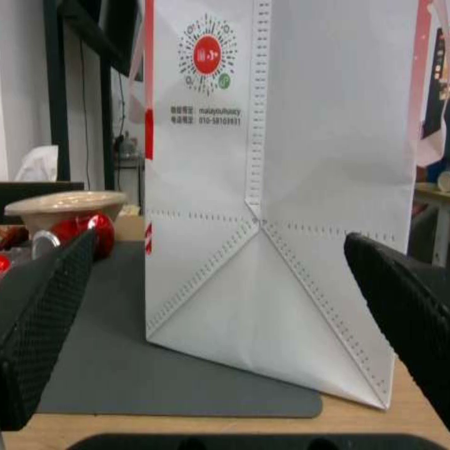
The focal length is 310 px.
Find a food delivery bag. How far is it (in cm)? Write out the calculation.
Location: (279, 187)
Endpoints: (145, 204), (411, 204)
Apparent span = 411 − 145 = 266 px
Physical span ≈ 19.5 cm
Depth = focal length × physical span ÷ apparent span = 310 × 19.5 ÷ 266 = 22.7 cm
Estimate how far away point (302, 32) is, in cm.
20.7
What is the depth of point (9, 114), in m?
0.828
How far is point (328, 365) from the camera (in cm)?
22.0
